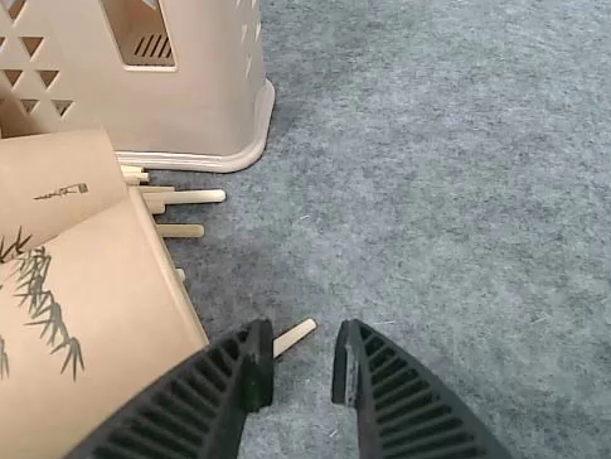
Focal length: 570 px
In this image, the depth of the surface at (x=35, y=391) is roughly 5.4 in.
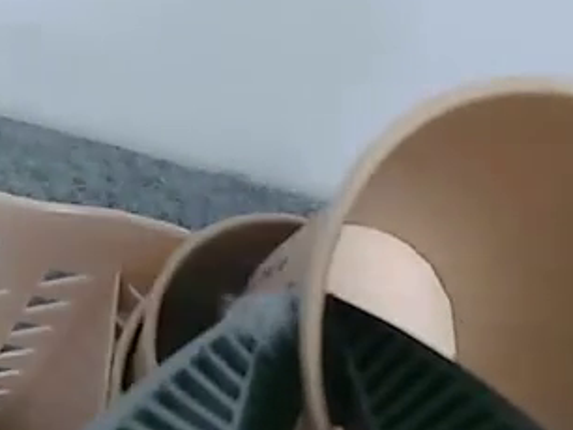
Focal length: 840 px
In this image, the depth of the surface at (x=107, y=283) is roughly 9.3 in.
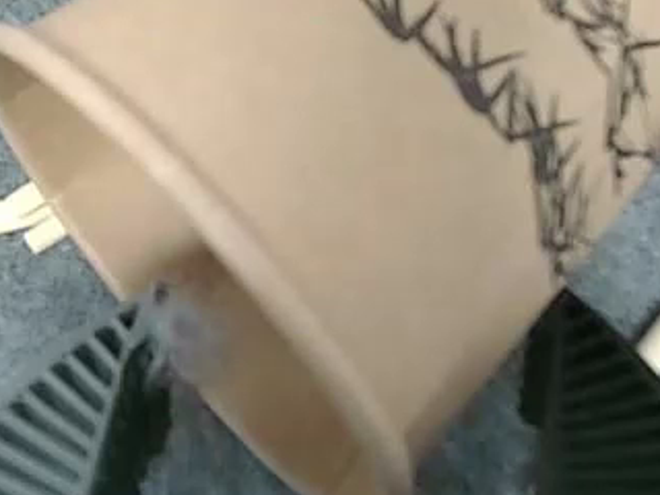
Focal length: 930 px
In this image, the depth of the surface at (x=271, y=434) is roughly 5.0 in.
